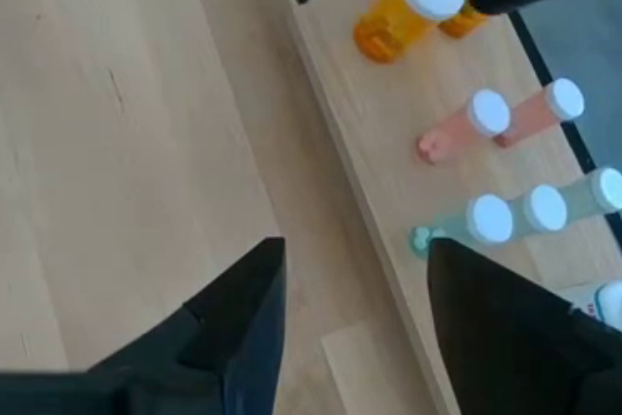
Operator: One statement says the small pink bottle at (479, 120) is right of the image centre; another says it is left. Which should be rejected, the second or the first?
Robot: the second
Operator: If a conveyor moved the small pink bottle at (479, 120) sideways until it reached the gripper, would it carry the small pink bottle at (479, 120) right or left in the camera image?
Robot: left
